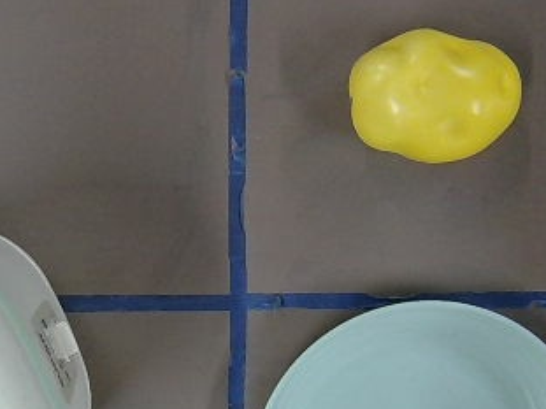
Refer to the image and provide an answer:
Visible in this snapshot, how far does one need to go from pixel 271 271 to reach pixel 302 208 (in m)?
0.04

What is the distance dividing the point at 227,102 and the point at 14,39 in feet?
0.42

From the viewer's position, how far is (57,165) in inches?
18.48

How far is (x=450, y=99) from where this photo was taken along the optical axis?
44.6cm

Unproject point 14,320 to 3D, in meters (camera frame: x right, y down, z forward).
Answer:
(-0.105, 0.047, 0.320)

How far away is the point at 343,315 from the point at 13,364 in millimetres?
241

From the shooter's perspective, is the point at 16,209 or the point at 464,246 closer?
the point at 16,209

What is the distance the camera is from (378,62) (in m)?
0.45

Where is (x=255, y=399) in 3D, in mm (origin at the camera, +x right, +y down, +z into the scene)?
(-11, 120, 495)

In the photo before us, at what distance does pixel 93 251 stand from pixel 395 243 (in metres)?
0.18

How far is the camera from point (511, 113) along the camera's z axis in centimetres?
46.0

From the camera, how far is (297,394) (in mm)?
483

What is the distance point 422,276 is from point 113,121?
207 millimetres

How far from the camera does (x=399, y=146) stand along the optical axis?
1.507ft

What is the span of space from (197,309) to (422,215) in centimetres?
14.6

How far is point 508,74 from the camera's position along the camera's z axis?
17.99 inches

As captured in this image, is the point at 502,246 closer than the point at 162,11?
No

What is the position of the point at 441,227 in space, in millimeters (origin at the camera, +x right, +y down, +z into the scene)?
(100, 14, 502)

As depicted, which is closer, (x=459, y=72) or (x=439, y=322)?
(x=459, y=72)

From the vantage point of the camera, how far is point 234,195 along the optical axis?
484 mm

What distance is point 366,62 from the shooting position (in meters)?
0.45
